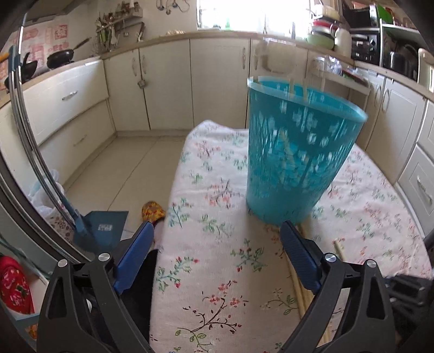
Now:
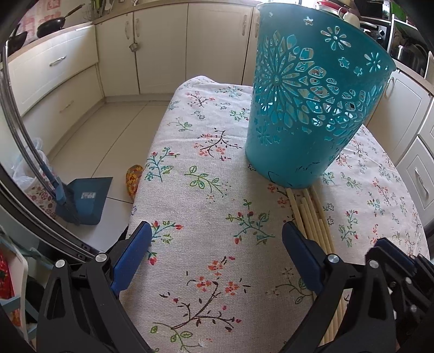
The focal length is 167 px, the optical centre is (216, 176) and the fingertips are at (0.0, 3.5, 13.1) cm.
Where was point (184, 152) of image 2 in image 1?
[197, 202]
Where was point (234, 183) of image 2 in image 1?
[237, 226]
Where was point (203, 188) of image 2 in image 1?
[213, 232]
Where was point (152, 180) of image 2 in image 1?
[174, 226]
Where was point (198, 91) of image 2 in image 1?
[205, 140]
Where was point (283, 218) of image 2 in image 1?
[275, 251]
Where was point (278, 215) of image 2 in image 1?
[271, 249]
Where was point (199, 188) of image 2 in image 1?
[210, 232]
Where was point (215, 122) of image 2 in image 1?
[221, 172]
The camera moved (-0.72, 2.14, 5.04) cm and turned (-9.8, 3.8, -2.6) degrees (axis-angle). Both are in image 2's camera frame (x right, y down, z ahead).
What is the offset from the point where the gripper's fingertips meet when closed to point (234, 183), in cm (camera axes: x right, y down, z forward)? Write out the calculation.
In image 1: (237, 226)
Lens distortion: too large to triangulate
Estimated depth: about 16.1 cm
Right of the camera = (x - centre x) * depth / focal length = (234 - 216) * 16.1 / 167 = 1.7 cm
Down from the camera = (y - centre y) * depth / focal length = (183 - 176) * 16.1 / 167 = 0.7 cm
From the fingertips = (right, down, depth) - fingertips = (1.7, 0.7, 16.1) - (0.0, 3.5, 13.1) = (1.7, -2.8, 3.0) cm
Between the fingers? no
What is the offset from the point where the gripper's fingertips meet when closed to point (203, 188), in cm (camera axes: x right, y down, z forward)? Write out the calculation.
In image 1: (213, 232)
Lens distortion: too large to triangulate
Estimated depth: about 15.1 cm
Right of the camera = (x - centre x) * depth / focal length = (203 - 216) * 15.1 / 167 = -1.2 cm
Down from the camera = (y - centre y) * depth / focal length = (188 - 176) * 15.1 / 167 = 1.1 cm
From the fingertips = (right, down, depth) - fingertips = (-1.2, 1.1, 15.1) - (0.0, 3.5, 13.1) = (-1.2, -2.4, 2.0) cm
Between the fingers? no
